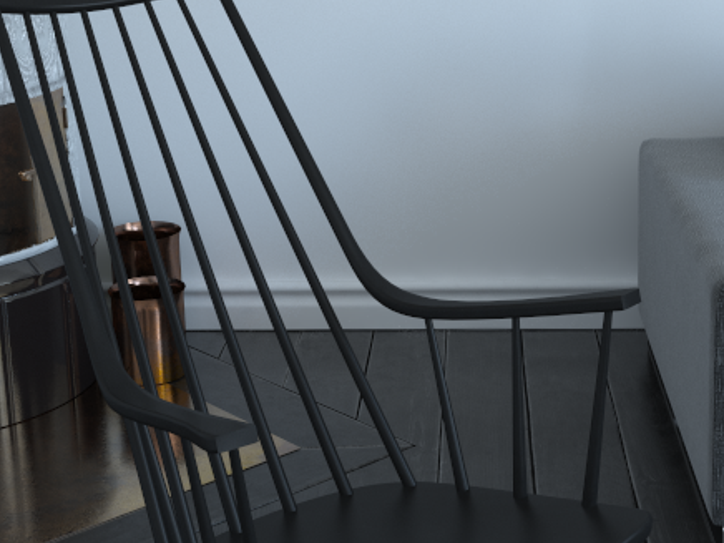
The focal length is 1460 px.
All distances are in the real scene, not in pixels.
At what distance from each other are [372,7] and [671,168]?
2.65 feet

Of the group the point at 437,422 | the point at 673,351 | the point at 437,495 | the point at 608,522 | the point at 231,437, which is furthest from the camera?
the point at 437,422

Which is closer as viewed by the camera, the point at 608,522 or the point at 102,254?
the point at 608,522

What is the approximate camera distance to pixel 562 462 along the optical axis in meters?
2.81

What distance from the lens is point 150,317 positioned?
10.4 ft

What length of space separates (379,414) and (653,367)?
143 cm

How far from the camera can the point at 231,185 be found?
11.4 ft

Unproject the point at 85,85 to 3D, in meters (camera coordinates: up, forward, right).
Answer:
(0.44, 3.42, -0.66)

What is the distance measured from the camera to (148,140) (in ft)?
11.3

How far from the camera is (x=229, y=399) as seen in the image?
3140 mm

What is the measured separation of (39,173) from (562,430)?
58.6 inches

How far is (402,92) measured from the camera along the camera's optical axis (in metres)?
3.37

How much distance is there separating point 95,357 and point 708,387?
1.07m

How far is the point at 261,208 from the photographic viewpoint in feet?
11.4

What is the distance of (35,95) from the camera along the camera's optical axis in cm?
296

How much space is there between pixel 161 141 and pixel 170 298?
21cm

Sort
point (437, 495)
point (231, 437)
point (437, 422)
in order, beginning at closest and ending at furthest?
point (231, 437) < point (437, 495) < point (437, 422)

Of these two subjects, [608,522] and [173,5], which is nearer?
[608,522]

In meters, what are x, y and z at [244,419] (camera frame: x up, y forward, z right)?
(-0.30, 3.03, -0.24)

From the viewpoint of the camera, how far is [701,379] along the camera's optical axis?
241 cm

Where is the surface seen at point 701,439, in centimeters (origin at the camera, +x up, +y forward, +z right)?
(-27, 243, 55)

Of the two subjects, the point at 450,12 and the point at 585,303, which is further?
the point at 450,12

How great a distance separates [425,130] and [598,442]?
5.64ft
